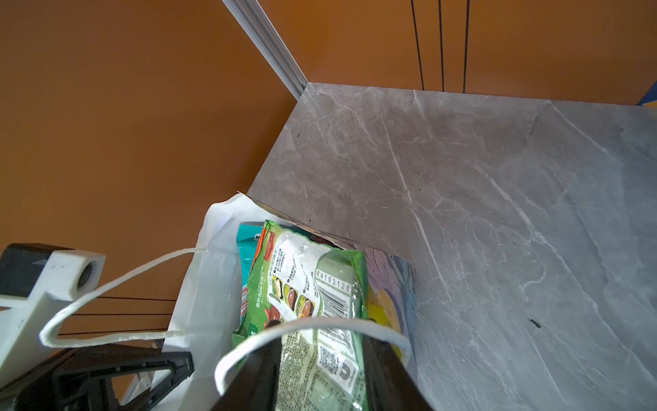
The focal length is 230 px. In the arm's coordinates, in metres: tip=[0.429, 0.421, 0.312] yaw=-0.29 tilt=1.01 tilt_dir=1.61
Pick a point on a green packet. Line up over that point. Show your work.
Green packet: pixel (306, 277)
Where the gripper would land: (322, 332)
Error right in the image ≈ -0.035 m
Error up in the image ≈ 0.029 m
Image right, in the arm's axes = (cos(yaw), sin(yaw)) = (cos(-0.29), sin(-0.29)) = (0.958, -0.286)
Image up, in the arm's axes = (-sin(yaw), cos(yaw)) = (0.286, 0.958)
Move = error right × image right + error up × image up = -0.035 × (0.958, -0.286) + 0.029 × (0.286, 0.958) = (-0.025, 0.038) m
Target = tip + move = (0.429, 0.421) + (-0.025, 0.038) = (0.404, 0.459) m
Length of the move = √((-0.025)² + 0.038²) = 0.045 m
Lined up before moving (within 0.02 m)? 0.045 ≥ 0.02, so no
